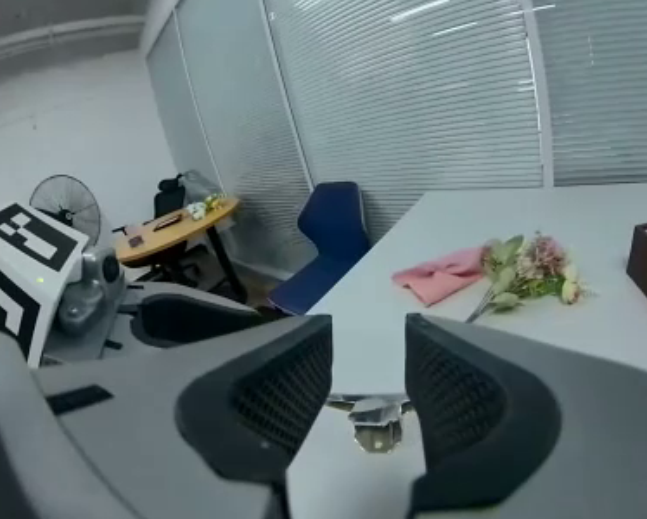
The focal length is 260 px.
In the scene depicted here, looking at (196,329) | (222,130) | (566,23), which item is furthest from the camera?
(222,130)

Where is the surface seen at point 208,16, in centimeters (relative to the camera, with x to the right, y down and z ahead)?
(-83.5, -149.4, 120.3)

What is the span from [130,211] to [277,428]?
3.306 meters

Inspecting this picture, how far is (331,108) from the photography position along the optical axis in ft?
3.325

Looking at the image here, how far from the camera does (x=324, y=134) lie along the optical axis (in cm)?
112.2

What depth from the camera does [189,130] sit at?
210.1cm

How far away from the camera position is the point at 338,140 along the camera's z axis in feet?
3.575

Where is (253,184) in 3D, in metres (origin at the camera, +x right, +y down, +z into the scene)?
(-0.499, -0.505, 1.773)

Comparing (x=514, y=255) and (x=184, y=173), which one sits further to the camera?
(x=184, y=173)

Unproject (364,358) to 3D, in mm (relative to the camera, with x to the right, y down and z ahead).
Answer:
(60, 158, 414)

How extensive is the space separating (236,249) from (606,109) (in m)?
2.802

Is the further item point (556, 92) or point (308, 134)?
point (308, 134)

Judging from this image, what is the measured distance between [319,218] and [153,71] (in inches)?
104.36

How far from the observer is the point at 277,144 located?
1382 mm

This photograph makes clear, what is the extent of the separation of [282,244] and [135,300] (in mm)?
1780

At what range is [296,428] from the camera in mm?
89

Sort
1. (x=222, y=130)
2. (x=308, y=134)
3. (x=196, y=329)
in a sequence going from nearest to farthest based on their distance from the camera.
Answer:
(x=196, y=329)
(x=308, y=134)
(x=222, y=130)

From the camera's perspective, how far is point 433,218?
728mm

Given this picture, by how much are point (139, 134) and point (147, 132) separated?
0.097m

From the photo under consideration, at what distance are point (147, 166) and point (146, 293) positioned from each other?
3.169 m

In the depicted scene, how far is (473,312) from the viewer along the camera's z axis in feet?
1.320

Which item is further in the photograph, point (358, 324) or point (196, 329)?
point (358, 324)

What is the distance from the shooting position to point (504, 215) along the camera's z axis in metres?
0.598
